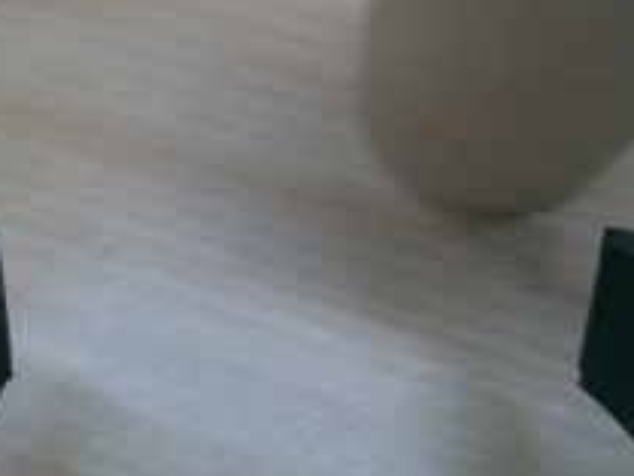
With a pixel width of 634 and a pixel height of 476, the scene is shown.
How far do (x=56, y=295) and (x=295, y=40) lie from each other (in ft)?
0.264

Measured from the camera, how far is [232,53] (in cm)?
15.0

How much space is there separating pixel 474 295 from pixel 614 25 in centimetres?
6.0

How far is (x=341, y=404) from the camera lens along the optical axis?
0.119 meters

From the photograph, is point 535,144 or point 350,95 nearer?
point 535,144

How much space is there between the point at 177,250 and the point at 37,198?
31 mm

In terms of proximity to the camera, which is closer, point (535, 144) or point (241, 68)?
point (535, 144)

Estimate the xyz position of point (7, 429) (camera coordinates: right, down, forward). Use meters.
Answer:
(-0.053, 0.033, 0.109)

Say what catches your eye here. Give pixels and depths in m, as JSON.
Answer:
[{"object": "small paper cup", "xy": [562, 16], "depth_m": 0.087}]

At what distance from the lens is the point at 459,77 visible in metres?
0.107

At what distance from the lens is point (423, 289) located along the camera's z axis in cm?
13.1

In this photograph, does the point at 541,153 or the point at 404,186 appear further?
the point at 404,186

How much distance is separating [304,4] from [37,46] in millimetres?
65

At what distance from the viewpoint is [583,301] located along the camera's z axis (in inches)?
5.30

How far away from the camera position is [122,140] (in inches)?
5.36

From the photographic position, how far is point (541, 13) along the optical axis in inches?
3.45

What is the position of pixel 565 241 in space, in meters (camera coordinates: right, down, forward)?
(0.050, 0.000, 0.140)

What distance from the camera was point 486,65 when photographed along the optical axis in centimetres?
10.1
